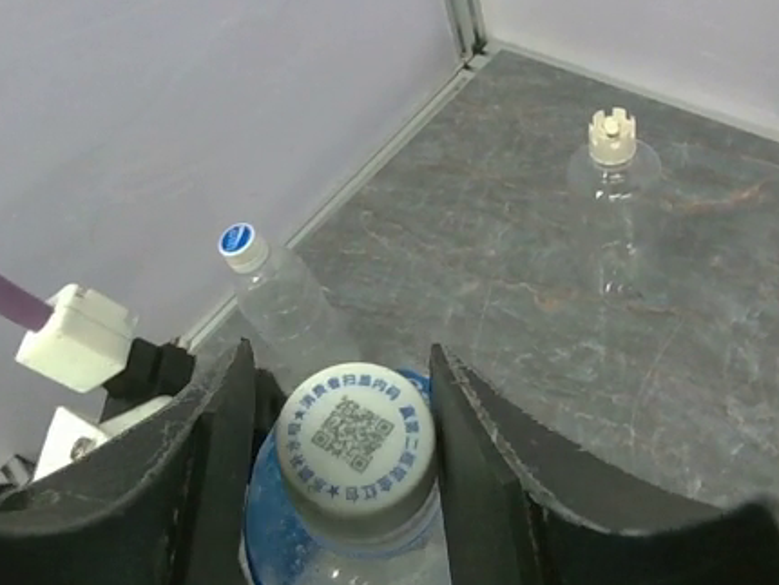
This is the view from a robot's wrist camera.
Would getting the white bottle cap at 241,247 to the printed code involve moving it closer to the camera or farther from the camera?
Answer:
closer
In the image, should the white bottle cap at 241,247 move up or down to reach the printed code?
Answer:
down
